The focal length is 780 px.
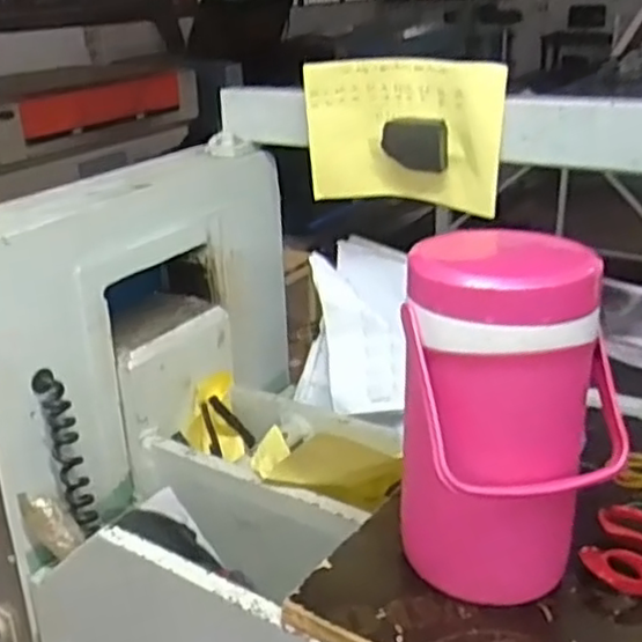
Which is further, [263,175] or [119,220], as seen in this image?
[263,175]

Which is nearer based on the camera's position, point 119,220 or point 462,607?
point 462,607

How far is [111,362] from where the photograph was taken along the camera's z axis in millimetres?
795

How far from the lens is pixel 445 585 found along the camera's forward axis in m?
0.548

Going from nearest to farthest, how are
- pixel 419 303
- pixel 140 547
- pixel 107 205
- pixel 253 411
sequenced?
pixel 419 303 → pixel 140 547 → pixel 107 205 → pixel 253 411

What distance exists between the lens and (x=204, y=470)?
2.596 ft

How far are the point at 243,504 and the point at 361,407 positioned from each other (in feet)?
0.683

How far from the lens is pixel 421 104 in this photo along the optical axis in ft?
2.680

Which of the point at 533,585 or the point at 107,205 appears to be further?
the point at 107,205

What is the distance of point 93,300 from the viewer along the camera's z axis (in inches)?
29.66

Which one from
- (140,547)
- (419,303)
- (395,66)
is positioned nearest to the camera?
(419,303)

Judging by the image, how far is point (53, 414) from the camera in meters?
0.728

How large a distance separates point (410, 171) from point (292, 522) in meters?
0.384

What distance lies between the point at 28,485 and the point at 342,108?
1.635 feet

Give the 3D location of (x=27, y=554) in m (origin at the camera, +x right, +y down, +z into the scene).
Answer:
(-0.282, 0.223, 0.744)

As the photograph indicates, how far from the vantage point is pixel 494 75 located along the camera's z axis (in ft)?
2.461

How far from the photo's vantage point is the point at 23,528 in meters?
0.730

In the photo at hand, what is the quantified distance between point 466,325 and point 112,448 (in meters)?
0.472

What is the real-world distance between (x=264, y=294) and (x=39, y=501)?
41.1cm

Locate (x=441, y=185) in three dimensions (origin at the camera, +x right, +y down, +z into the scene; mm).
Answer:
(126, -144, 835)

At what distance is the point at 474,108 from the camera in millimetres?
776

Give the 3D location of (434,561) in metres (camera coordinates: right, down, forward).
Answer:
(0.077, 0.165, 0.552)

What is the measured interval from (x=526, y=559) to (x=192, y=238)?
1.652 feet
